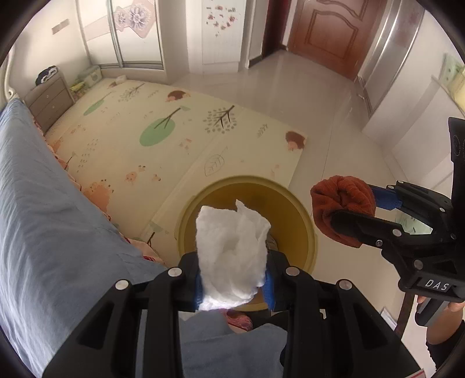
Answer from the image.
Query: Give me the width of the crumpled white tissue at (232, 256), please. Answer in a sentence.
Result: Edge to edge, the crumpled white tissue at (232, 256) spans 36 mm.
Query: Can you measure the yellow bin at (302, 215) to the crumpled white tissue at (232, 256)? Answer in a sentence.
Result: Measured point to point, the yellow bin at (302, 215) and the crumpled white tissue at (232, 256) are 328 mm apart.
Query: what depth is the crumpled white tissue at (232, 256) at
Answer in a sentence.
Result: The range from the camera to the crumpled white tissue at (232, 256) is 85 mm.
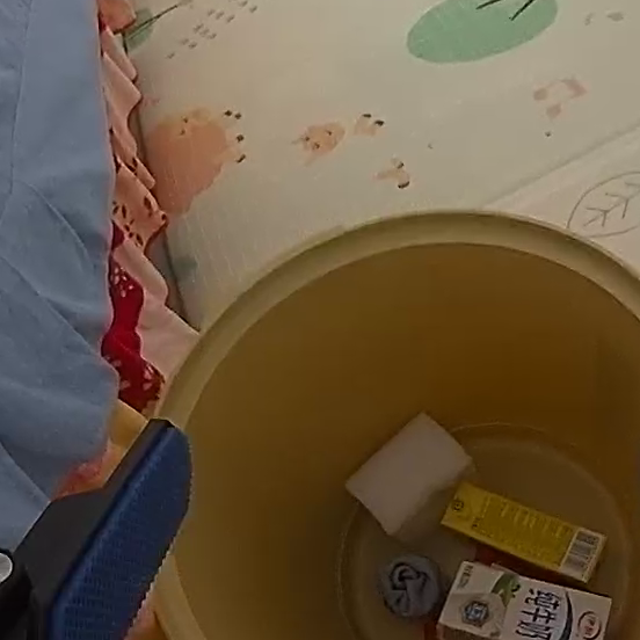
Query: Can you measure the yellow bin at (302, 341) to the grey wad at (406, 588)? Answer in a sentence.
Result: Measured point to point, the yellow bin at (302, 341) and the grey wad at (406, 588) are 220 mm apart.
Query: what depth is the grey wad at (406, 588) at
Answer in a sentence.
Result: The range from the camera to the grey wad at (406, 588) is 490 mm.
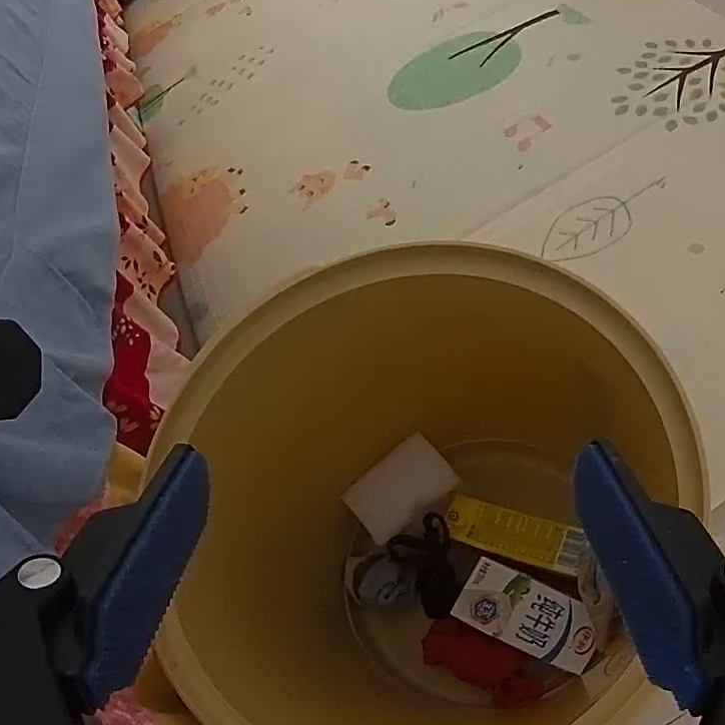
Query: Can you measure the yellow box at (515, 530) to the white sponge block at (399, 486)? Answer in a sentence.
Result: Measured point to point, the yellow box at (515, 530) and the white sponge block at (399, 486) are 98 mm apart.
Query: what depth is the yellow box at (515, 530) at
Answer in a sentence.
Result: The range from the camera to the yellow box at (515, 530) is 442 mm.
